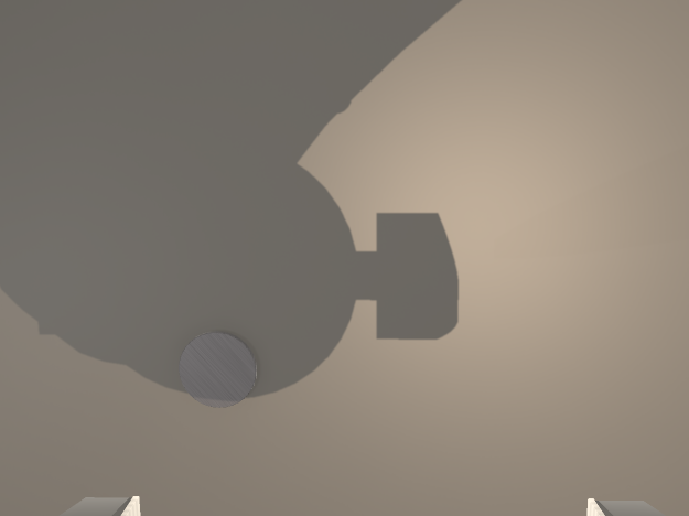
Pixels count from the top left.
how far the spot at pixel 125,495 from the spot at pixel 528,339
(in cm)
Answer:
roughly 15 cm
how far apart the spot at pixel 308,267 and the spot at pixel 336,99
(in cm)
Answer:
roughly 5 cm
Tell me how far it is between the spot at pixel 186,416 and the spot at pixel 568,129. (in cm)
Answer:
roughly 15 cm
The spot at pixel 568,129 and the spot at pixel 125,495: which of them is farther from the lens?
Answer:
the spot at pixel 125,495
distance camera the spot at pixel 308,267
(in cm)
Answer:
roughly 20 cm
Quick one: depth of the spot at pixel 336,99? (in cm)
Answer:
roughly 19 cm
What depth does the camera see the spot at pixel 186,416 at? (in cm)
Answer:
roughly 21 cm
Let me know whether the spot at pixel 523,128 is farther from the camera than 40 cm.
Answer:
no
